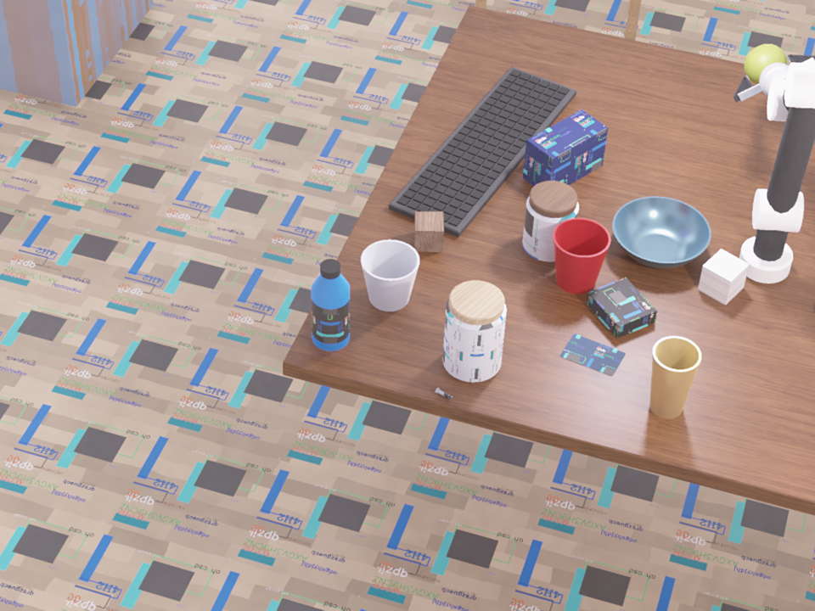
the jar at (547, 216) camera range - 2.58 m
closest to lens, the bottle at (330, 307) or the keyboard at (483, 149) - The bottle
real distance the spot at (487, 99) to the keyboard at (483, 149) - 0.14 m
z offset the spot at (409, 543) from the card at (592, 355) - 0.59 m
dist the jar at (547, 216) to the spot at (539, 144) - 0.19 m
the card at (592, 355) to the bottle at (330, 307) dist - 0.40 m
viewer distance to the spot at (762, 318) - 2.58 m
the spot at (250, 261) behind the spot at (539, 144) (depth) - 0.89 m
